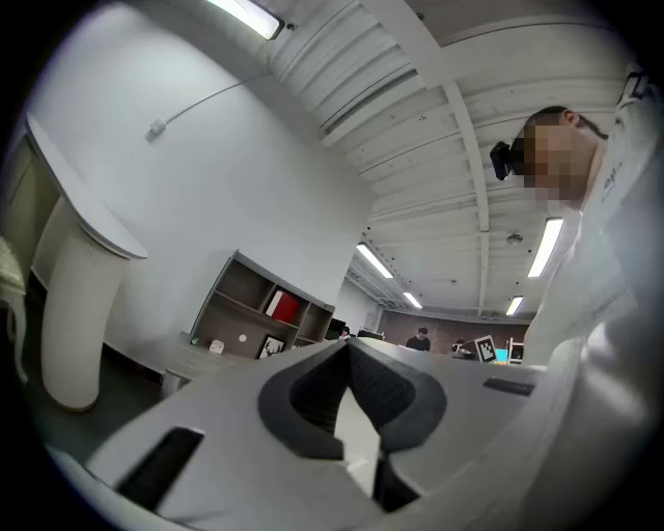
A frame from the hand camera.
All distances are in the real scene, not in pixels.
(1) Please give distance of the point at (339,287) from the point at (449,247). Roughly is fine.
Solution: 2.0 metres.
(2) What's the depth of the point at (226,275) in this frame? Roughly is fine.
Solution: 0.8 metres.
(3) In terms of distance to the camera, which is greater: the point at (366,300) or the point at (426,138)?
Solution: The point at (366,300).
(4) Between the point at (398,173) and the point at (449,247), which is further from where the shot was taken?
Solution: The point at (449,247).
